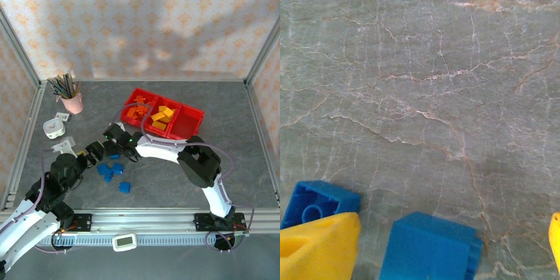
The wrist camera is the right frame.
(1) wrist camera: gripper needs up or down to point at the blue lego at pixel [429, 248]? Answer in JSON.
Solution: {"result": "down"}
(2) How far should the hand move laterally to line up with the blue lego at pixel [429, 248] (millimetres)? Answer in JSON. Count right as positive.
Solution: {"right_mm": -12}
